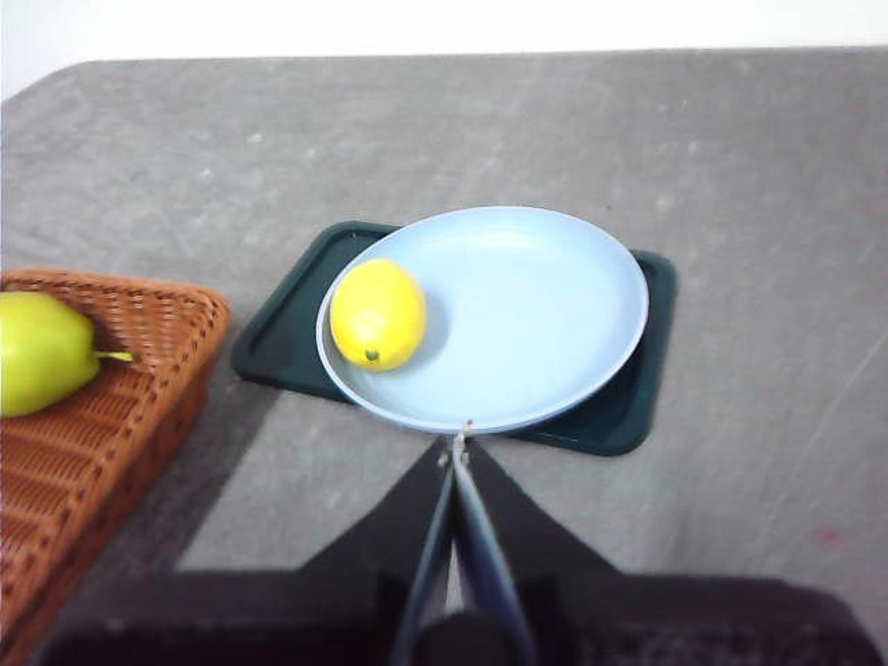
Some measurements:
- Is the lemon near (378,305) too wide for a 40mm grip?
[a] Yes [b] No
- [a]
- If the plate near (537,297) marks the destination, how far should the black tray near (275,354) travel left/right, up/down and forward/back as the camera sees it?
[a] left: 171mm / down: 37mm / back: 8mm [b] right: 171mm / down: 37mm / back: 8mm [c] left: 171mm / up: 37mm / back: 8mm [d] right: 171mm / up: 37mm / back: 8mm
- [d]
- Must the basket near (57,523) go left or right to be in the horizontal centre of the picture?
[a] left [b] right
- [b]
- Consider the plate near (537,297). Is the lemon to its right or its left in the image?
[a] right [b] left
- [b]
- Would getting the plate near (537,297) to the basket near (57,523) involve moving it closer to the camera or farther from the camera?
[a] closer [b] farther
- [a]
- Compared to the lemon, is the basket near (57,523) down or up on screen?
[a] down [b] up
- [a]
